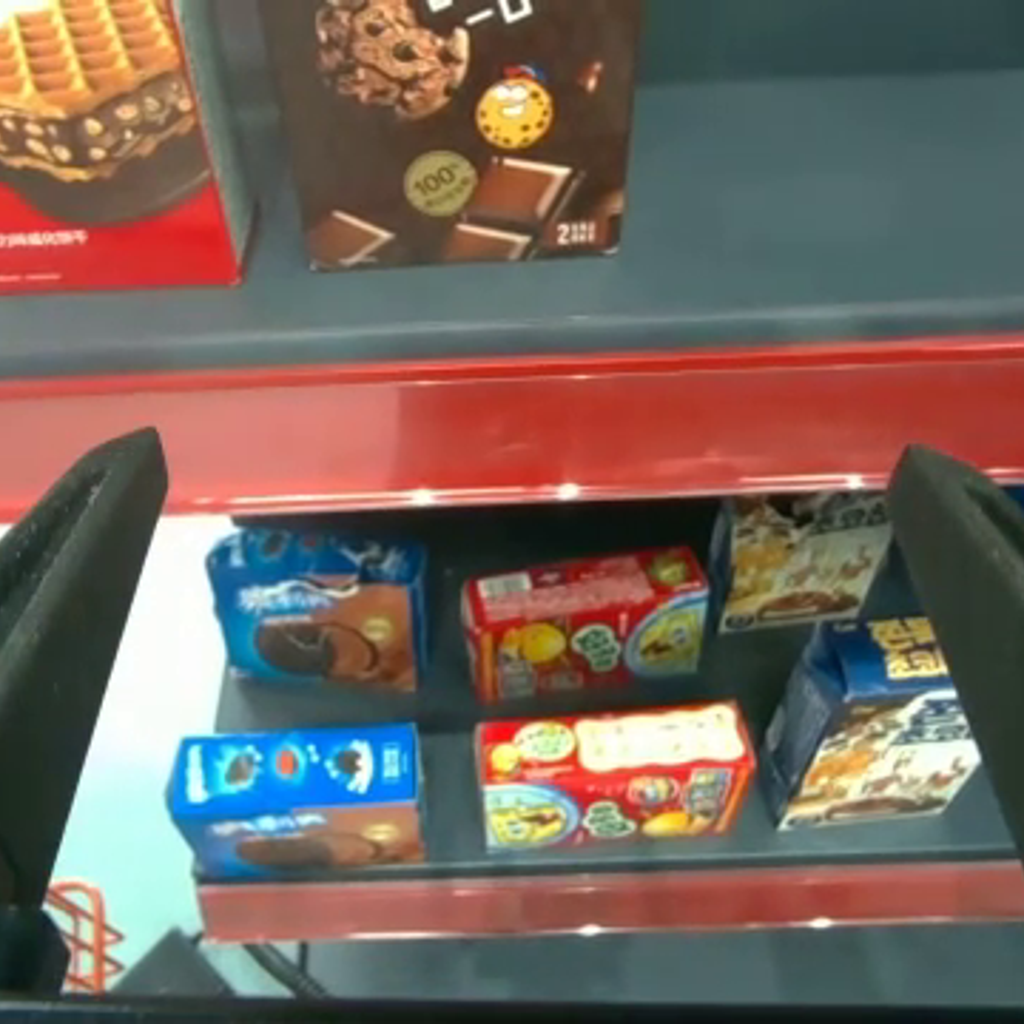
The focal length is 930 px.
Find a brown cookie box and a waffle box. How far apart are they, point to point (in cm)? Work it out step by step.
Brown cookie box: at (453, 115), depth ≈ 22.5 cm
Waffle box: at (44, 129), depth ≈ 22.4 cm
Offset across the image ≈ 9.9 cm
Depth offset = 22.5 − 22.4 = 0.1 cm
Straight-line distance = √(offset across the image² + depth offset²) = √(9.9² + 0.1²) = 9.9 cm
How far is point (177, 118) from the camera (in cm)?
22.4
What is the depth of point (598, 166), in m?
0.24
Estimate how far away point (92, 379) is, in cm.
24.0
